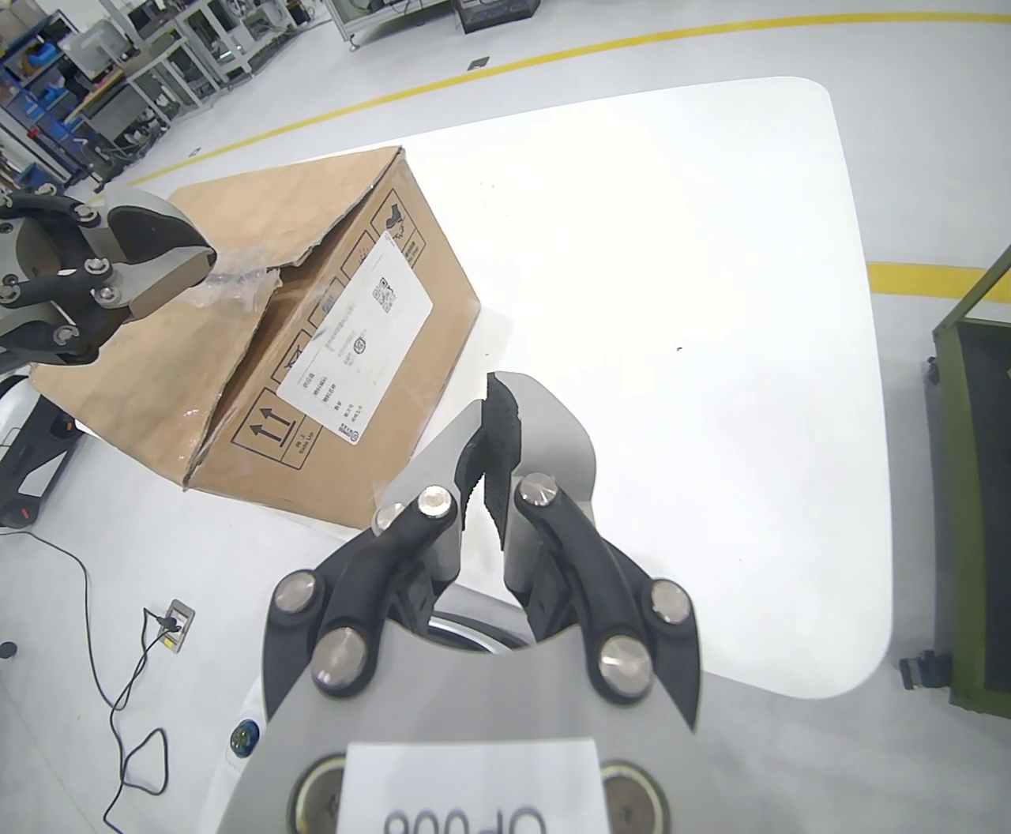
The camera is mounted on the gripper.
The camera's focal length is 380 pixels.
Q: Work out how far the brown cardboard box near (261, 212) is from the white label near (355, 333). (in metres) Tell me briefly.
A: Straight line: 0.125 meters.
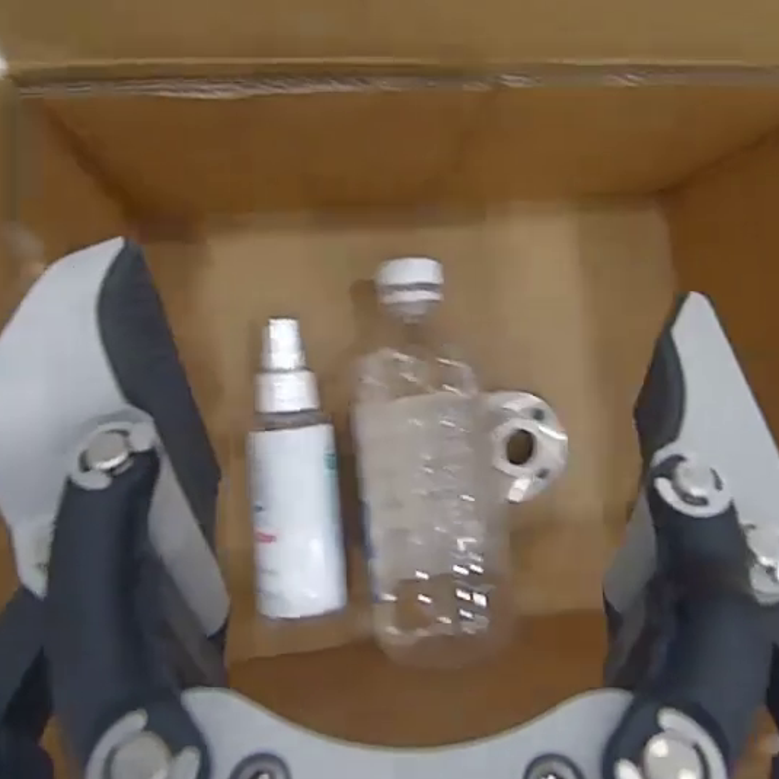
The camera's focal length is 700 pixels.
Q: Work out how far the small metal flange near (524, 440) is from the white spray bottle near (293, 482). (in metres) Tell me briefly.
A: Straight line: 0.120 meters.
